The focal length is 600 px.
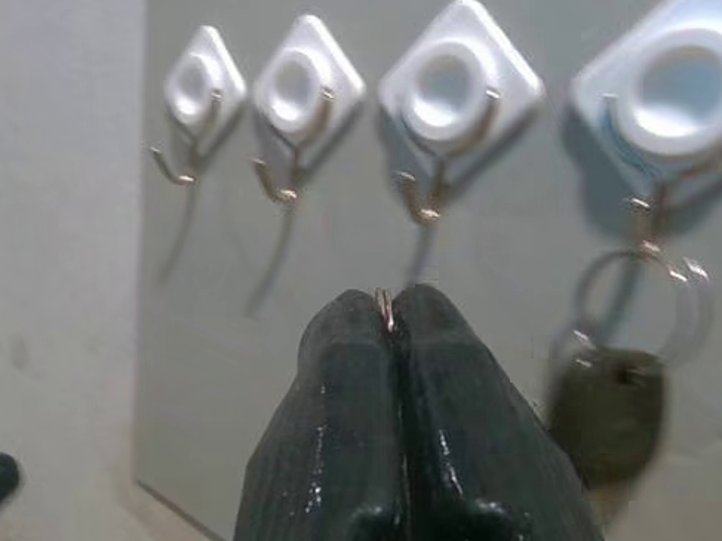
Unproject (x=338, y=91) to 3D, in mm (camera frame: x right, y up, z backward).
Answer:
(-8, 63, -212)

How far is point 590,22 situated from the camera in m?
0.16

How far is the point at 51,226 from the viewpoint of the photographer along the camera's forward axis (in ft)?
1.18

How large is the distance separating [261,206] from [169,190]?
2.49 inches

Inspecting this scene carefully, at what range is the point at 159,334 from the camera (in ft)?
0.95

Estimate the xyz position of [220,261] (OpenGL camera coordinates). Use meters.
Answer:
(-0.060, 0.003, -0.253)

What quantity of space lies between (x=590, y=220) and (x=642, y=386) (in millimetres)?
43

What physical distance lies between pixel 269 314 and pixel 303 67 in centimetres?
9.4

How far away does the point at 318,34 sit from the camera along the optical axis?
0.705 feet

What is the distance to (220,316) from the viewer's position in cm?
25.5

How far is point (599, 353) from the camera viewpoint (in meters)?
0.15

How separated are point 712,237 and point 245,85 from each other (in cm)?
18.3

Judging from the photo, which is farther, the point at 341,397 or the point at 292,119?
the point at 292,119

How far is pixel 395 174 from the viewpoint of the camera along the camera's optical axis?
0.19 meters

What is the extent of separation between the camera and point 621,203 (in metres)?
0.15

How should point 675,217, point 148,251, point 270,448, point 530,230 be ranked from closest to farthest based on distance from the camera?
1. point 270,448
2. point 675,217
3. point 530,230
4. point 148,251

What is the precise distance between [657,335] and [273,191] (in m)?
0.14

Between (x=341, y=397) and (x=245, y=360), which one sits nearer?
(x=341, y=397)

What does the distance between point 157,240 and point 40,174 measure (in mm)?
136

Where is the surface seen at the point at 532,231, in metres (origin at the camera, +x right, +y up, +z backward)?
(0.046, 0.010, -0.164)

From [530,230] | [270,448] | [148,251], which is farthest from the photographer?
[148,251]

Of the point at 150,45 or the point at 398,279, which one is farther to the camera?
the point at 150,45

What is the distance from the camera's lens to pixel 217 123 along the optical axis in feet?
0.84
